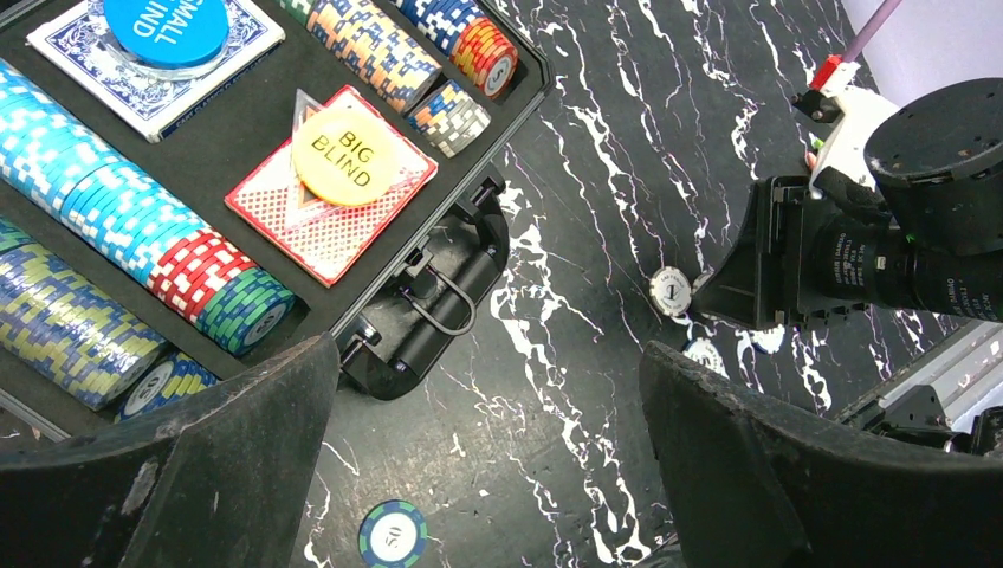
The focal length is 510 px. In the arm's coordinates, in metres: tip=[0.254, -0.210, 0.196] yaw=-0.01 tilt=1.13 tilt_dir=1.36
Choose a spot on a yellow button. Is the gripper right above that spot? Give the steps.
Yellow button: pixel (345, 165)
Where the gripper would land: (384, 373)
Offset right in the image ≈ -0.033 m
Offset up in the image ≈ 0.098 m
Image right, in the arm's axes = (cos(yaw), sin(yaw)) = (cos(-0.01), sin(-0.01)) = (1.000, -0.010)
Image up, in the arm's axes = (-sin(yaw), cos(yaw)) = (0.010, 1.000)
Move = offset right * image right + offset up * image up = -0.033 * (1.000, -0.010) + 0.098 * (0.010, 1.000) = (-0.032, 0.098) m
Target = tip + move = (0.254, -0.210) + (-0.032, 0.098) = (0.222, -0.112) m
Length of the move = sqrt((-0.032)^2 + 0.098^2) = 0.103 m
Lined up (within 0.02 m)? 0.103 >= 0.02, so no
